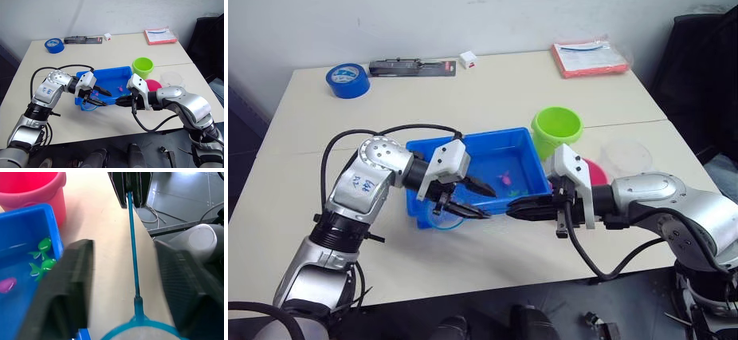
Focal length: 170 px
- Less than 20 cm between the lens and the small pink plastic bucket seen at [21, 180]? Answer yes or no.
- No.
- Less than 10 cm between the lens and point [5, 202]? Answer yes or no.
- No.
- Less than 10 cm between the lens and point [91, 227]? Answer yes or no.
- No.
- Less than 3 cm between the lens and point [79, 259]? Answer yes or no.
- No.
- Less than 10 cm between the lens and point [112, 244]? Answer yes or no.
- No.
- Less than 15 cm between the lens and point [72, 226]? Answer yes or no.
- No.
- Of the two, point [116, 301] and point [74, 261], which one is farther back?
- Point [116, 301].
